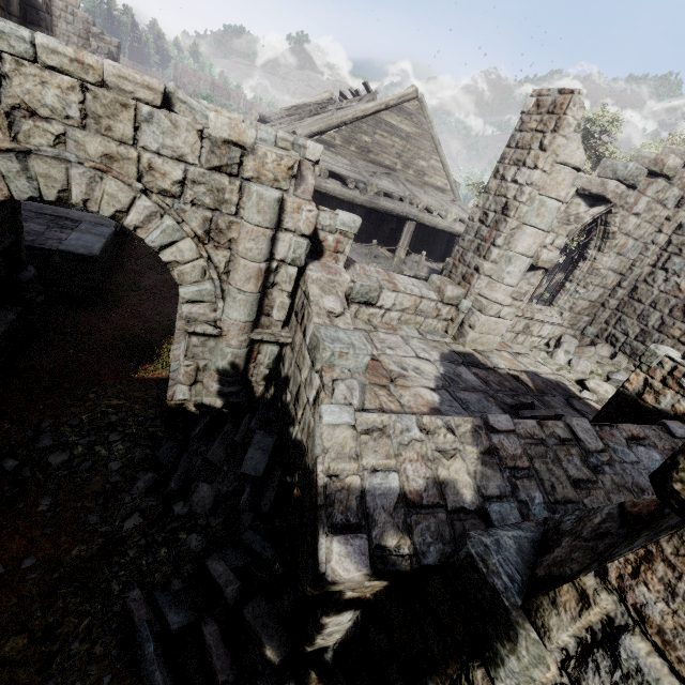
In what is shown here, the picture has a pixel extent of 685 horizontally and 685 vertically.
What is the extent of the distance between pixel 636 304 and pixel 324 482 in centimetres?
1152

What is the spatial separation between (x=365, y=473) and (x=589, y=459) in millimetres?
2333

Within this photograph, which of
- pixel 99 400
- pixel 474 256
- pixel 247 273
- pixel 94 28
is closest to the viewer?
pixel 247 273

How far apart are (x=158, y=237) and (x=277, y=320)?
215 cm

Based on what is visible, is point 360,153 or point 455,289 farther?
point 360,153

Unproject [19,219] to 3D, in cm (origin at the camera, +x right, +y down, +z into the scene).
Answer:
(-610, -232, 647)

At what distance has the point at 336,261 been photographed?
6629mm

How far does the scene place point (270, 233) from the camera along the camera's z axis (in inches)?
196

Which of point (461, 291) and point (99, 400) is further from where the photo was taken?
point (461, 291)

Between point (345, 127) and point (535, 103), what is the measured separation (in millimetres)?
7873

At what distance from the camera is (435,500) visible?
2791 mm

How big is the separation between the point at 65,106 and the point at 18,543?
4953 mm

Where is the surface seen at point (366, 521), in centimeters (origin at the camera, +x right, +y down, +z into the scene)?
(18, 134, 257)

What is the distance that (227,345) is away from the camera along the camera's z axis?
222 inches

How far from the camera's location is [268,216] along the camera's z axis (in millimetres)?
4785

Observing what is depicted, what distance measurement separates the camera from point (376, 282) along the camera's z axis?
7.62 meters

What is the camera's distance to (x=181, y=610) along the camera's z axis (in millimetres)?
3740

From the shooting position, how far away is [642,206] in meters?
8.82

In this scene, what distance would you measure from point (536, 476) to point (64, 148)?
239 inches

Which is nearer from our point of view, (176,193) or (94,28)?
(176,193)

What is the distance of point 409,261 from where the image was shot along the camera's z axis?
1522 centimetres

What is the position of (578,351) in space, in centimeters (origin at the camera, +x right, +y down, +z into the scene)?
(692, 27, 1005)

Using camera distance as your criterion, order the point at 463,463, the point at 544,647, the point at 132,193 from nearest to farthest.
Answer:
1. the point at 544,647
2. the point at 463,463
3. the point at 132,193
